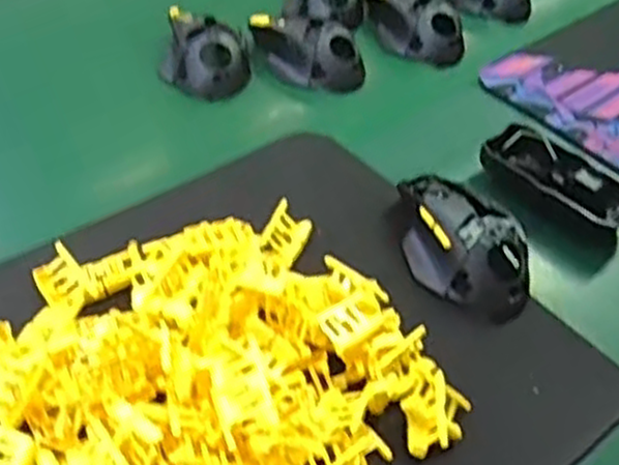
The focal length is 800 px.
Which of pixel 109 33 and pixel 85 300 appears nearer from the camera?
pixel 85 300

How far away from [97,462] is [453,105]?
1.481 feet

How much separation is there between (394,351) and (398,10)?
0.40 meters

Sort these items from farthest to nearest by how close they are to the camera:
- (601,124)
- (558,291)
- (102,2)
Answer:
(102,2)
(601,124)
(558,291)

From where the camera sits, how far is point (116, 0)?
838 millimetres

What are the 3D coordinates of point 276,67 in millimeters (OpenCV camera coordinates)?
(-28, -142, 696)

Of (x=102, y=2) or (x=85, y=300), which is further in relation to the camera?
(x=102, y=2)

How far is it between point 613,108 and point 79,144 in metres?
0.52

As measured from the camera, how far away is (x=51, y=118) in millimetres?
813

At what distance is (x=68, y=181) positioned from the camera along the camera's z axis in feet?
2.68

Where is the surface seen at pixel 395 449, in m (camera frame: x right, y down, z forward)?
(0.046, 0.115, 0.421)

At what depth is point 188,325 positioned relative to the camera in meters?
0.43

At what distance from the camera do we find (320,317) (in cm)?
43.9

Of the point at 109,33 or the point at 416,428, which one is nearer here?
the point at 416,428

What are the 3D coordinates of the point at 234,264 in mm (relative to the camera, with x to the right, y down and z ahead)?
(-43, 19, 461)

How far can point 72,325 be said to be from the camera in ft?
1.43

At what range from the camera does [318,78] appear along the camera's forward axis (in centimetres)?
67.2

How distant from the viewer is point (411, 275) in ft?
1.69

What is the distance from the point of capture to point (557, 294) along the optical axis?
0.52 m

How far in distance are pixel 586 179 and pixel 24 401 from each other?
39.2 cm

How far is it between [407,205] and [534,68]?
24.1 centimetres

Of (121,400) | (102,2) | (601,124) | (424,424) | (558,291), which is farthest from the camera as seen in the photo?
(102,2)

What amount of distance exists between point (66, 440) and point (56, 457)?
1.0 centimetres
